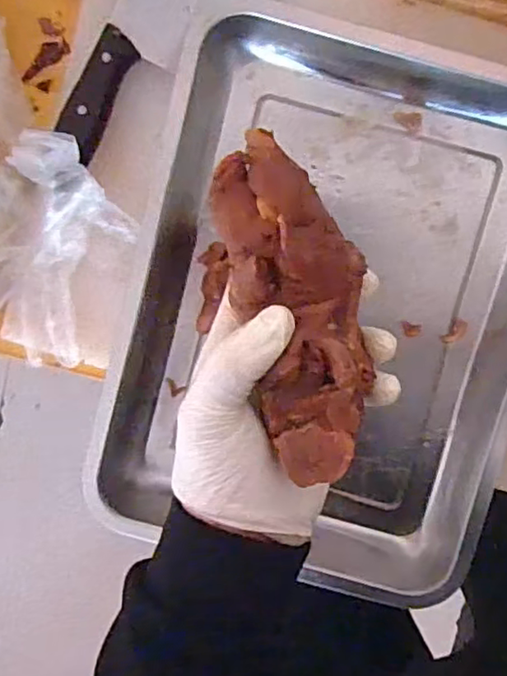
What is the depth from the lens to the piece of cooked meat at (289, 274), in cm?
29.0
